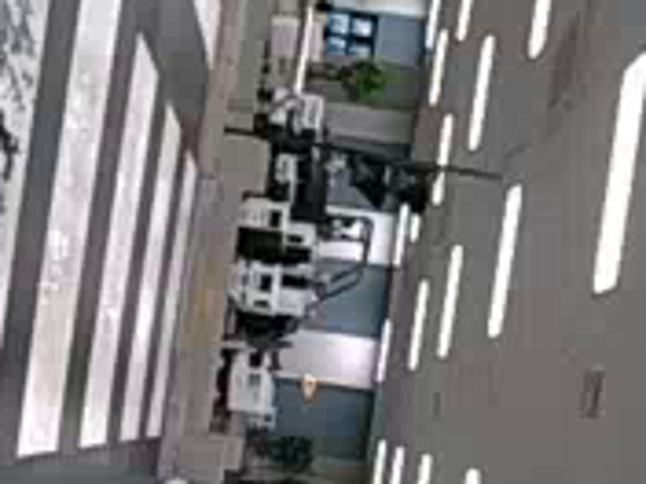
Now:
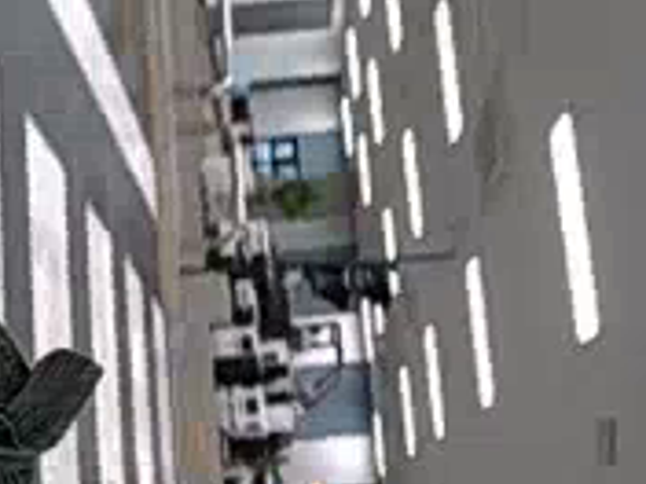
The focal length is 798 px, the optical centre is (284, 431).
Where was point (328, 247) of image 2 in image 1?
[382, 140]
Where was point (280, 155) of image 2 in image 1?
[357, 31]
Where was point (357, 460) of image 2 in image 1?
[359, 361]
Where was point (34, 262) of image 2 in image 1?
[72, 84]
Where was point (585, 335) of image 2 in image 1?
[601, 285]
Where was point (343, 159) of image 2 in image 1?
[420, 50]
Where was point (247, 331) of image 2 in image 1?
[279, 208]
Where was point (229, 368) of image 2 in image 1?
[252, 240]
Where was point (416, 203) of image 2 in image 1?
[479, 115]
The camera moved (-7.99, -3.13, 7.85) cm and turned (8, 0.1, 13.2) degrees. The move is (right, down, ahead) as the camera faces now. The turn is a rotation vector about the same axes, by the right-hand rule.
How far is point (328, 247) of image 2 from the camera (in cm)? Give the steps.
Match in image 1: (382, 140)
Lens distortion: small
Corrected for the turn = (382, 140) rotated by (-8, -0.1, -13.2) degrees = (323, 246)
Disparity in x = 323 − 328 = -5 px, too small to triangulate
Estimated depth ≈ 1219.3 cm
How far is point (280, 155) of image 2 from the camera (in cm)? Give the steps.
Match in image 1: (357, 31)
Lens distortion: small
Corrected for the turn = (357, 31) rotated by (-8, -0.1, -13.2) degrees = (276, 156)
Disparity in x = 276 − 280 = -4 px, too small to triangulate
Estimated depth ≈ 1242.2 cm
